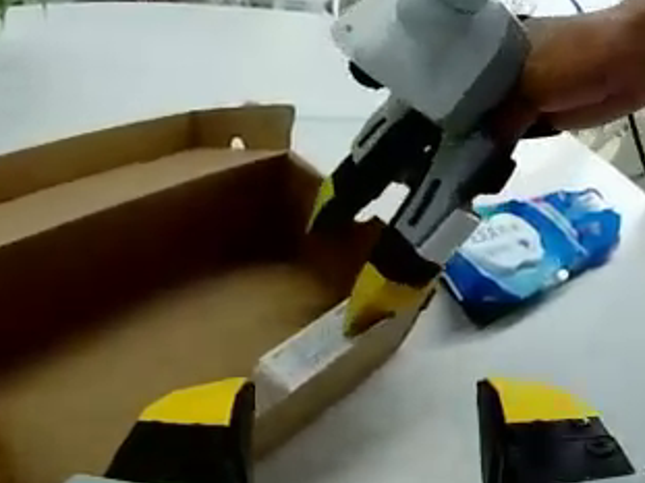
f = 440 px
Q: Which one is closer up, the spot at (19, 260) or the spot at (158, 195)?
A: The spot at (19, 260)
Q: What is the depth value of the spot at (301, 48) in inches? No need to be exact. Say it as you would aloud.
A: Thirty-two inches
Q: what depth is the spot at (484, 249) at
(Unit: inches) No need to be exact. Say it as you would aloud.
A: Fifteen inches
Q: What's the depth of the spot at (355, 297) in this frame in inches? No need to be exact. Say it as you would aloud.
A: Nine inches
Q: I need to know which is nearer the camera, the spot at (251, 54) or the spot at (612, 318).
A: The spot at (612, 318)
